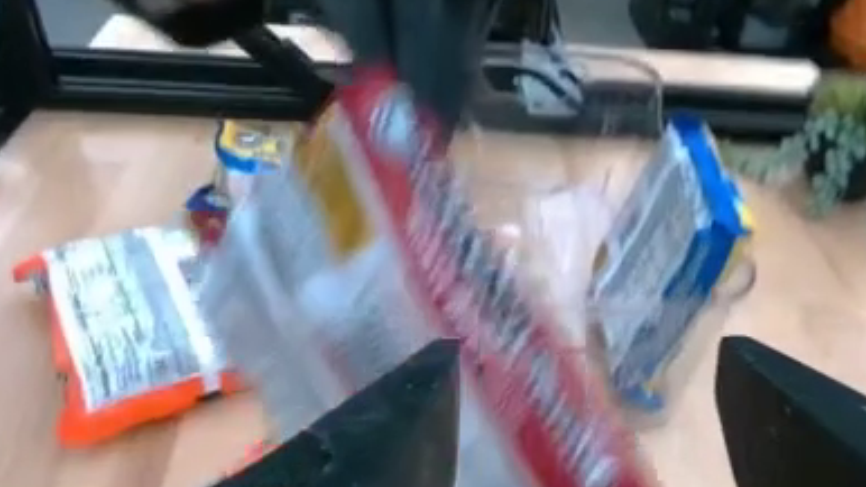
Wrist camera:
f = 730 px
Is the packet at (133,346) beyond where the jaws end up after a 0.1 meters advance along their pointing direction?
yes

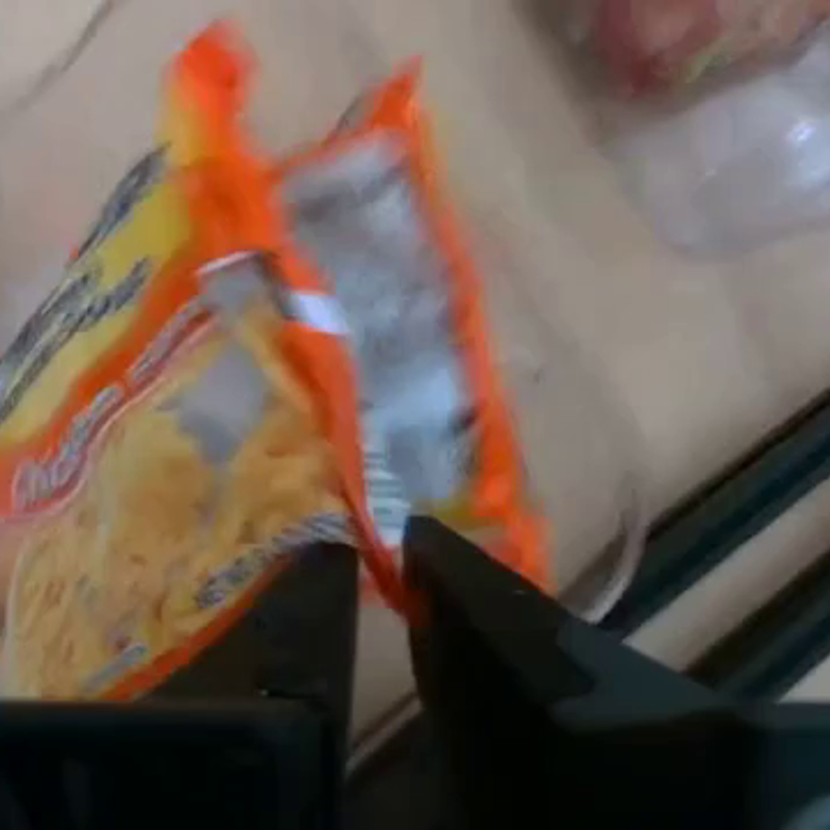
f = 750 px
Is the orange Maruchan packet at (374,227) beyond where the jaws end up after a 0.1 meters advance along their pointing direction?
no

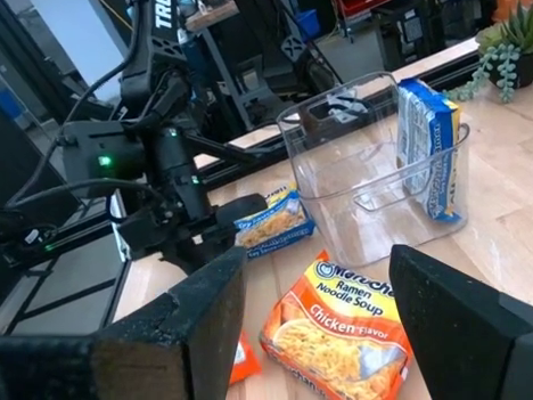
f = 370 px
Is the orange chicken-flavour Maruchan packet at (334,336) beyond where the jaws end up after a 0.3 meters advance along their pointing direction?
no

